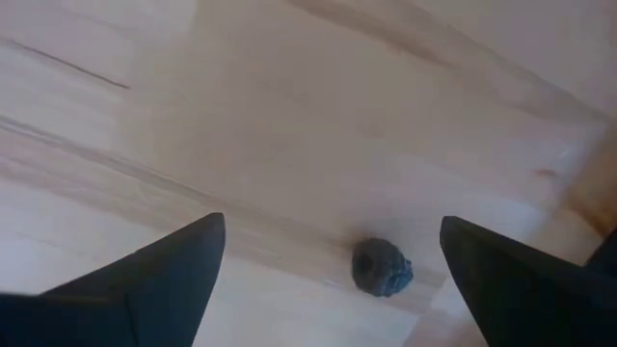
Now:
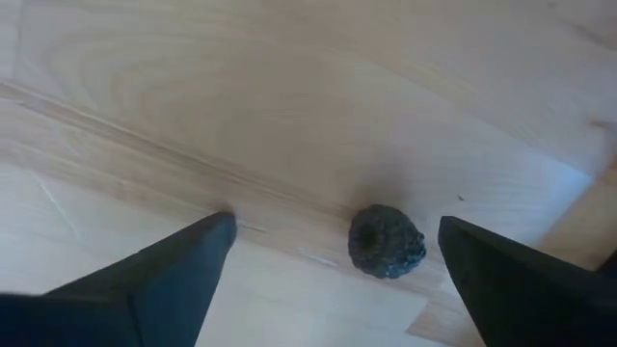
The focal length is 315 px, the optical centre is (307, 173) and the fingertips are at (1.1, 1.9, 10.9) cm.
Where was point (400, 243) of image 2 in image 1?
[391, 268]
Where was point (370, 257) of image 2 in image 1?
[368, 279]
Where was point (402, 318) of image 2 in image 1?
[399, 330]
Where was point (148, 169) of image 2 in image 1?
[198, 212]
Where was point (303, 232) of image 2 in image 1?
[315, 259]
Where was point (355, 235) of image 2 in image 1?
[356, 262]
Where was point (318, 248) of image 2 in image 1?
[326, 271]
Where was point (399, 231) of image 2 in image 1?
[390, 259]
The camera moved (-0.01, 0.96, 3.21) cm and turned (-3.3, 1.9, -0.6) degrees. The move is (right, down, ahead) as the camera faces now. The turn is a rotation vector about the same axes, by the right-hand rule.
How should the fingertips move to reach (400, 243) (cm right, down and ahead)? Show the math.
Same point in image 1: (391, 268)
Lens distortion: small
Corrected for the turn = (391, 268) rotated by (3.3, -1.9, 0.6) degrees = (378, 249)
Disparity in x = 378 - 400 = -22 px
Pixels from centre = 378 - 307 = 71 px
Depth = (focal length * move right - pixels from centre * move ahead) / disparity = (315 * (-0.01) - 71 * 3.21) / (-22) = (-3.15 - 227.91) / (-22) = -231.06 / (-22) = 10.5 cm
Right of the camera = (x - centre x) * depth / focal length = (400 - 307) * 10.5 / 315 = 3.1 cm
Down from the camera = (y - centre y) * depth / focal length = (243 - 173) * 10.5 / 315 = 2.3 cm
From the fingertips = (right, down, depth) - fingertips = (3.1, 2.3, 10.5) - (1.1, 1.9, 10.9) = (2.0, 0.4, -0.4) cm
If I closed now, would that point be between the fingertips? maybe
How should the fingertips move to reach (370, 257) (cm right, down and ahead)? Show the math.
Same point in image 1: (368, 279)
Lens distortion: small
Corrected for the turn = (368, 279) rotated by (3.3, -1.9, 0.6) degrees = (355, 259)
Disparity in x = 355 - 370 = -15 px
Pixels from centre = 355 - 307 = 48 px
Depth = (focal length * move right - pixels from centre * move ahead) / disparity = (315 * (-0.01) - 48 * 3.21) / (-15) = (-3.15 - 154.08) / (-15) = -157.23 / (-15) = 10.5 cm
Right of the camera = (x - centre x) * depth / focal length = (370 - 307) * 10.5 / 315 = 2.1 cm
Down from the camera = (y - centre y) * depth / focal length = (257 - 173) * 10.5 / 315 = 2.8 cm
From the fingertips = (right, down, depth) - fingertips = (2.1, 2.8, 10.5) - (1.1, 1.9, 10.9) = (1.0, 0.9, -0.4) cm
If I closed now, would that point be between the fingertips? yes
